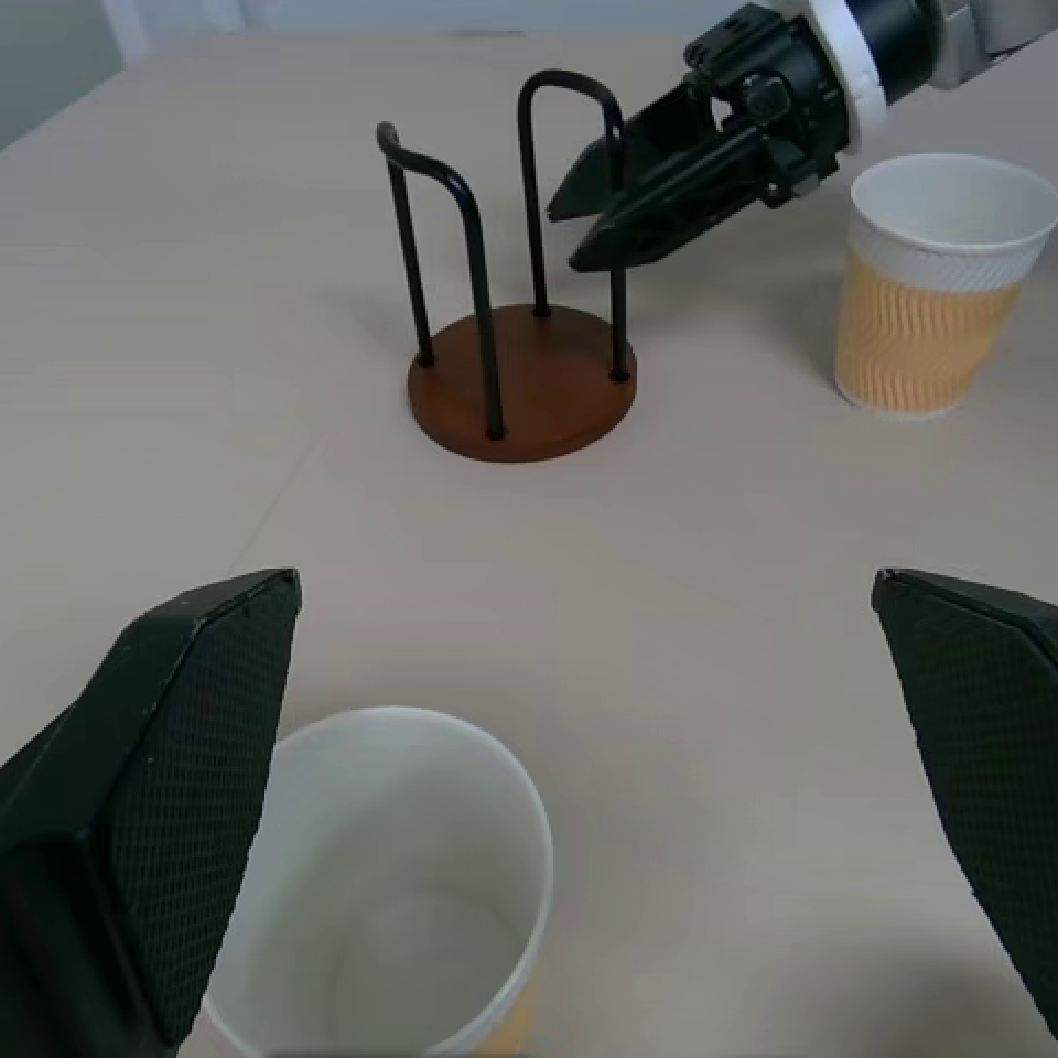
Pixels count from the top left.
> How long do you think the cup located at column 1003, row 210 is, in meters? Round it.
~0.10 m
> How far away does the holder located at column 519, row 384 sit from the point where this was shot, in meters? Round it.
~0.39 m
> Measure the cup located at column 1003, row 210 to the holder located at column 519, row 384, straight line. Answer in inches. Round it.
~8 in
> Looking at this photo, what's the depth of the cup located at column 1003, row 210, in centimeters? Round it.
~32 cm
